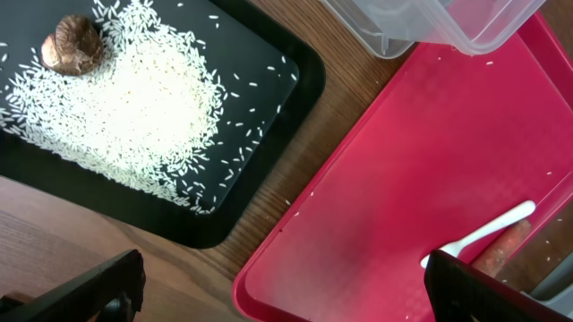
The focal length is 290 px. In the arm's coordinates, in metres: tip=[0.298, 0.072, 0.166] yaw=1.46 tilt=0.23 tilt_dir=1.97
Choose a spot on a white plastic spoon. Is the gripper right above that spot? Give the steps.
White plastic spoon: at (524, 209)
Where the gripper would land: (247, 133)
Error right in the image ~ 0.336 m
Error up in the image ~ -0.110 m
Image right, in the arm's axes = (cos(yaw), sin(yaw)) = (cos(1.46), sin(1.46)) = (0.111, 0.994)
Image up, in the arm's axes = (-sin(yaw), cos(yaw)) = (-0.994, 0.111)
Move = error right * image right + error up * image up = 0.336 * (0.111, 0.994) + (-0.110) * (-0.994, 0.111) = (0.147, 0.322) m
New position = tip + move = (0.298, 0.072) + (0.147, 0.322) = (0.445, 0.394) m
Distance to move = sqrt(0.147**2 + 0.322**2) = 0.354 m
Lined up (within 0.02 m)? 0.354 >= 0.02, so no
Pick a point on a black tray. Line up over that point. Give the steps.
Black tray: at (30, 165)
Where the gripper would land: (247, 133)
Error right in the image ~ -0.166 m
Error up in the image ~ -0.013 m
Image right, in the arm's axes = (cos(yaw), sin(yaw)) = (cos(1.46), sin(1.46)) = (0.111, 0.994)
Image up, in the arm's axes = (-sin(yaw), cos(yaw)) = (-0.994, 0.111)
Move = error right * image right + error up * image up = -0.166 * (0.111, 0.994) + (-0.013) * (-0.994, 0.111) = (-0.006, -0.166) m
New position = tip + move = (0.298, 0.072) + (-0.006, -0.166) = (0.292, -0.094) m
Distance to move = sqrt((-0.006)**2 + (-0.166)**2) = 0.166 m
Already lined up (within 0.02 m)? 0.166 >= 0.02, so no
